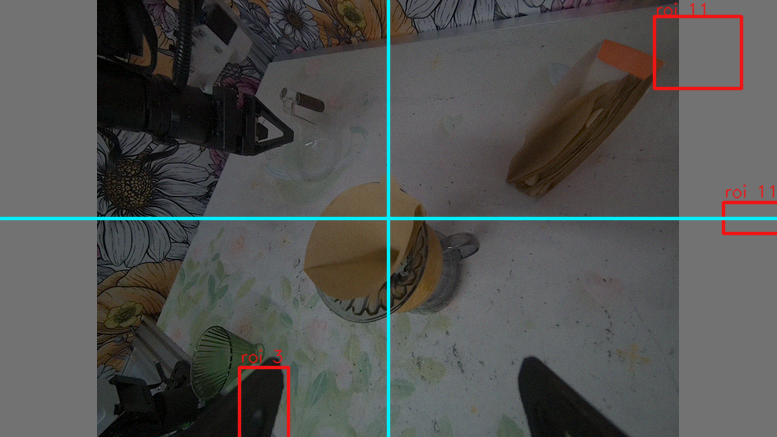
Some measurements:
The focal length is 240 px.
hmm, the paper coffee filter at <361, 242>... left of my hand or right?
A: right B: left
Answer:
B
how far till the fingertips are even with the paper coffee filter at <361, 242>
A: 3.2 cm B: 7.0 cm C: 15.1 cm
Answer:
C
